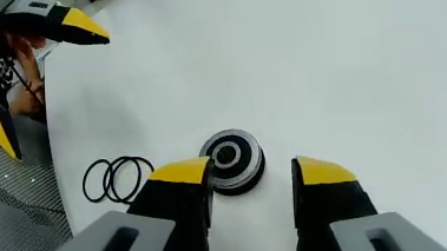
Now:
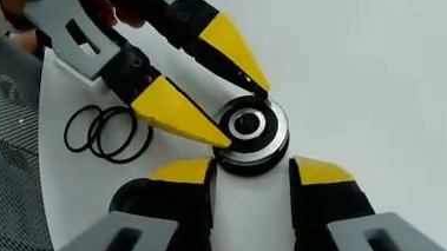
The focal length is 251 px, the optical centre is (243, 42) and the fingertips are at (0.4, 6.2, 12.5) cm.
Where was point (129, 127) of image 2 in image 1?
[135, 173]
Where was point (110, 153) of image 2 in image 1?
[125, 197]
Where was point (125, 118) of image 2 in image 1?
[130, 165]
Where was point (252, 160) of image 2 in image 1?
[235, 183]
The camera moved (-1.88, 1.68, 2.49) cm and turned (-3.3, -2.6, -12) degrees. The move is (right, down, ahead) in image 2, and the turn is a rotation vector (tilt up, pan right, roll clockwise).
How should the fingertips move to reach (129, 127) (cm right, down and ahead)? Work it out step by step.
In image 1: (135, 173)
Lens distortion: too large to triangulate
Estimated depth ~ 15.6 cm
Right of the camera ~ -8.0 cm
Down from the camera ~ 6.0 cm
Offset = (right, down, depth) - fingertips = (-8.0, 6.0, 15.6) - (0.4, 6.2, 12.5) = (-8.4, -0.2, 3.1) cm
If I closed now, would that point be between the fingertips? no
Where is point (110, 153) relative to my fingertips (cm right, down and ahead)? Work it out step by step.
In image 1: (125, 197)
Lens distortion: too large to triangulate
Estimated depth ~ 13.8 cm
Right of the camera ~ -8.9 cm
Down from the camera ~ 7.4 cm
Offset = (right, down, depth) - fingertips = (-8.9, 7.4, 13.8) - (0.4, 6.2, 12.5) = (-9.3, 1.2, 1.3) cm
If I closed now, would that point be between the fingertips? no
